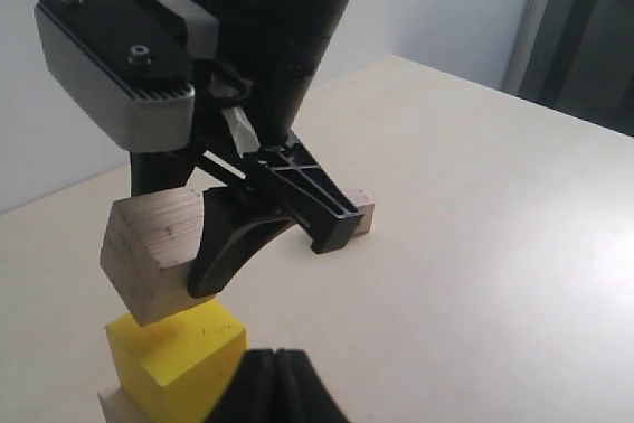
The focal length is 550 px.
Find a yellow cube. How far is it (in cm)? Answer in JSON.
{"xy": [178, 363], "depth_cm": 30.3}
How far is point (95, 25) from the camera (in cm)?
19.9
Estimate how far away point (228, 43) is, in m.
0.232
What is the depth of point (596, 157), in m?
0.763
